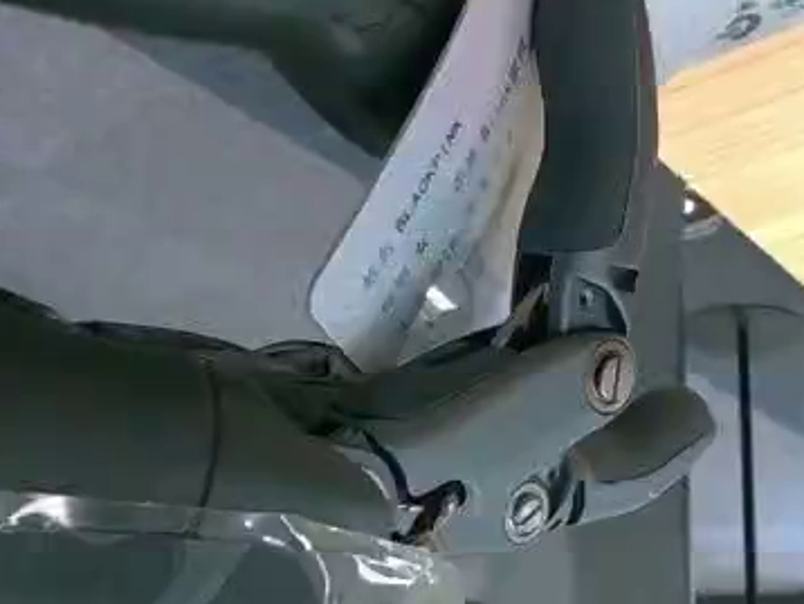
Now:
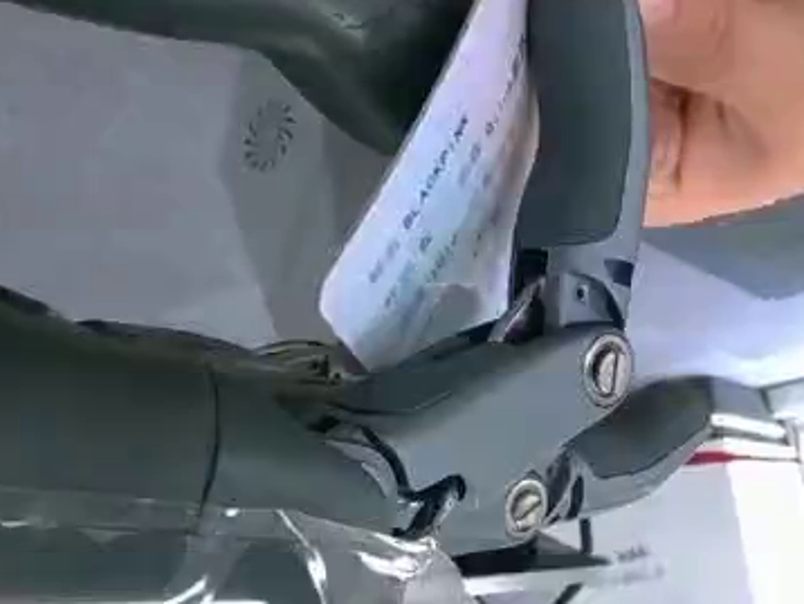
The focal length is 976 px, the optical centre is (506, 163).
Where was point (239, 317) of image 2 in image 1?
hidden
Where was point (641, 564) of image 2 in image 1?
out of view
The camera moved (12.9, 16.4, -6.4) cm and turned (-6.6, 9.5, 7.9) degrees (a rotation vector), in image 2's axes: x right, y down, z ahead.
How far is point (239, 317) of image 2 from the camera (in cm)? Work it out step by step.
Same point in image 1: hidden, so can't triangulate
Depth ≈ 342.8 cm
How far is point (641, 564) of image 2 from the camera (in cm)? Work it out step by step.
Same point in image 1: out of view, so can't triangulate
Depth ≈ 494.4 cm
